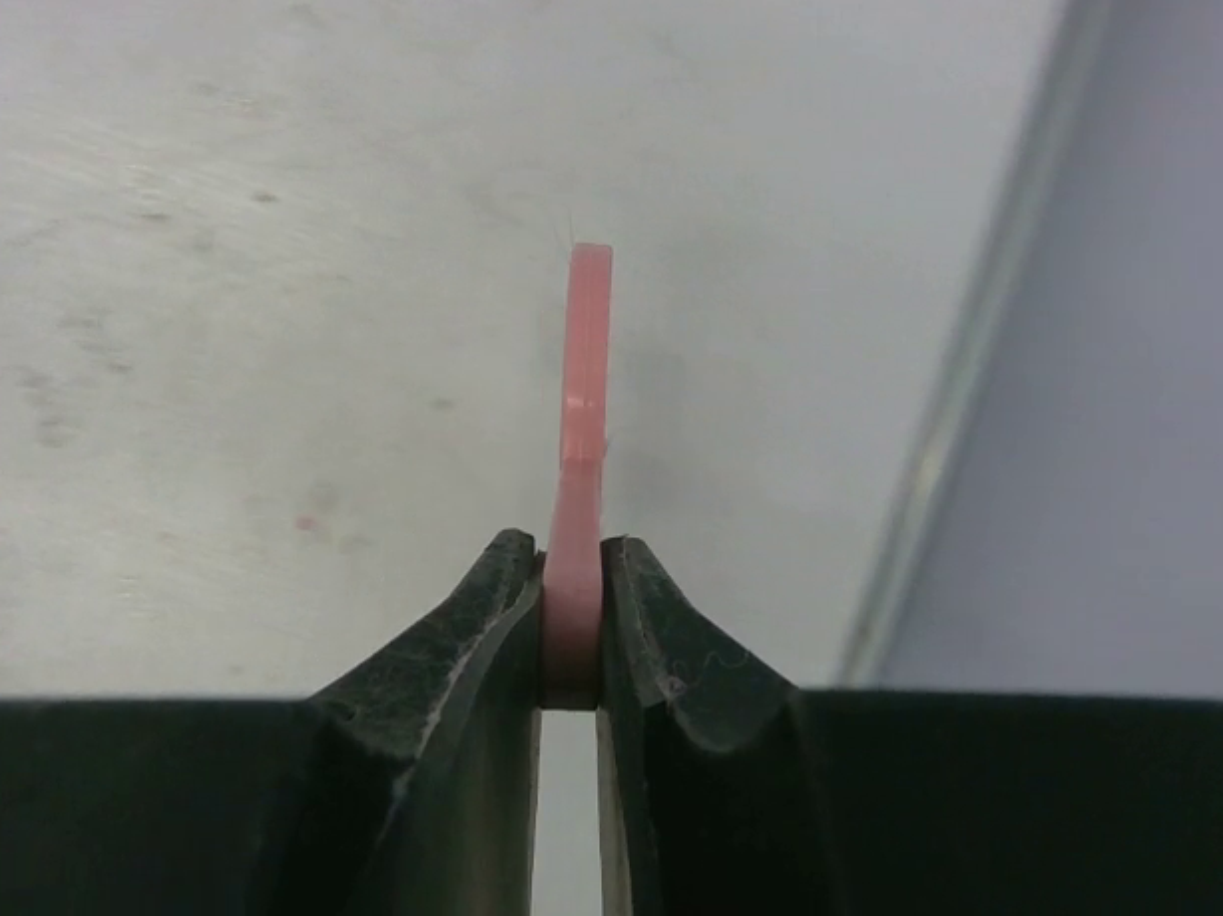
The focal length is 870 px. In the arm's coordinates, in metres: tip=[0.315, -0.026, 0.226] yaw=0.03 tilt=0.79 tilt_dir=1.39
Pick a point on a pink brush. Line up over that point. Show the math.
Pink brush: at (570, 608)
Where the gripper would land: (462, 425)
Error right in the picture: about -0.005 m (measured in the arm's xy plane; from this camera angle, the point appears right of the landing spot)
Error up in the picture: about -0.003 m
Picture right, in the arm's axes = (cos(yaw), sin(yaw)) = (cos(0.03), sin(0.03)) = (1.000, 0.030)
Picture up, in the arm's axes = (-sin(yaw), cos(yaw)) = (-0.030, 1.000)
Move = error right * picture right + error up * picture up = -0.005 * (1.000, 0.030) + (-0.003) * (-0.030, 1.000) = (-0.005, -0.003) m
New position = tip + move = (0.315, -0.026) + (-0.005, -0.003) = (0.310, -0.029) m
Length of the move = sqrt((-0.005)^2 + (-0.003)^2) = 0.006 m
Lined up already (within 0.02 m)? 0.006 < 0.02, so yes
